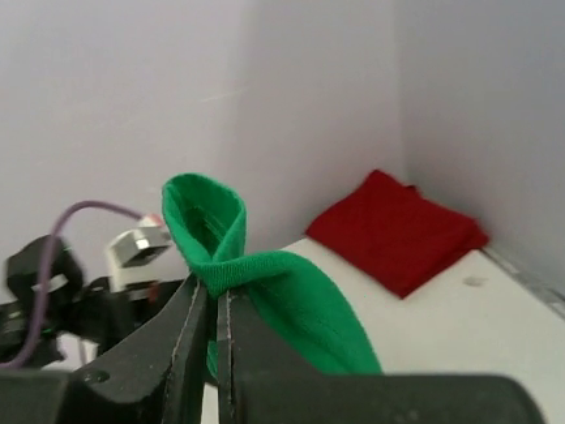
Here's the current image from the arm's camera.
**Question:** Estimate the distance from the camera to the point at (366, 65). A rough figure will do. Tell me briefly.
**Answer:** I'd say 925 millimeters.

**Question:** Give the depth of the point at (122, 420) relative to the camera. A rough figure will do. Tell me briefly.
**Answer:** It's roughly 42 millimeters from the lens.

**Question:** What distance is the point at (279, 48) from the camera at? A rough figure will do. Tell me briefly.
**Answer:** Depth: 840 millimeters.

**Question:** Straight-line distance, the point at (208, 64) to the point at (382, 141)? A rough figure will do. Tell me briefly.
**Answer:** Approximately 402 millimeters.

